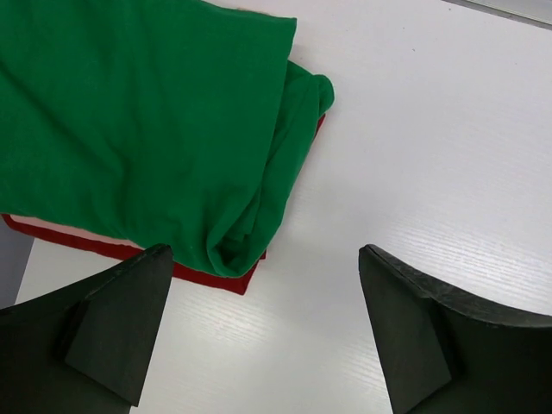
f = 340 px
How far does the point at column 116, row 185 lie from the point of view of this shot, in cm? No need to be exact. 25 centimeters.
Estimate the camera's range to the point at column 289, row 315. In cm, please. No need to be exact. 31 centimeters.
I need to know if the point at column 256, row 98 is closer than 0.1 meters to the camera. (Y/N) N.
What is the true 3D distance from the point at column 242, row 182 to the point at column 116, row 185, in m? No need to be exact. 0.10 meters.
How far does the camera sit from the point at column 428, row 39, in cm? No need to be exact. 30 centimeters.
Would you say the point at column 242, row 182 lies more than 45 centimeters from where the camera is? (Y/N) N.
